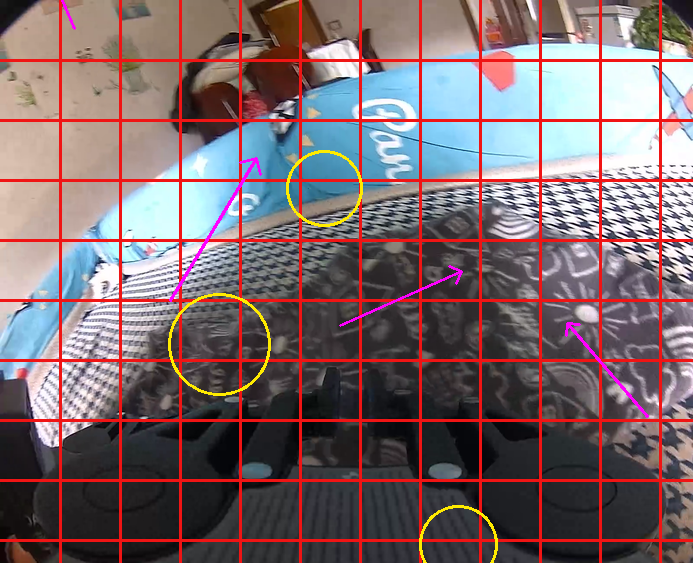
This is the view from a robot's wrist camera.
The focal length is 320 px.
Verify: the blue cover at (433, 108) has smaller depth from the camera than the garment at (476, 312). no
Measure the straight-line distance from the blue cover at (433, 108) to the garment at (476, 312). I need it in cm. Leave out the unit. 31.5
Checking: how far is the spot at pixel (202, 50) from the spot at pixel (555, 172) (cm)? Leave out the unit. 244.5
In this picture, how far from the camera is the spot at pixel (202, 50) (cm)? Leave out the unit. 159.8
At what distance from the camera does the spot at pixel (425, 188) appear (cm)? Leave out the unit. 39.6
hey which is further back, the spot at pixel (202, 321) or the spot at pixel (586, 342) spot at pixel (202, 321)
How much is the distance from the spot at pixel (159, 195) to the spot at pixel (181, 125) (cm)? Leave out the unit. 124.1
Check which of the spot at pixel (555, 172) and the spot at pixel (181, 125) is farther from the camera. spot at pixel (181, 125)
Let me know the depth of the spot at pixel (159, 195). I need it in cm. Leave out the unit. 59.0
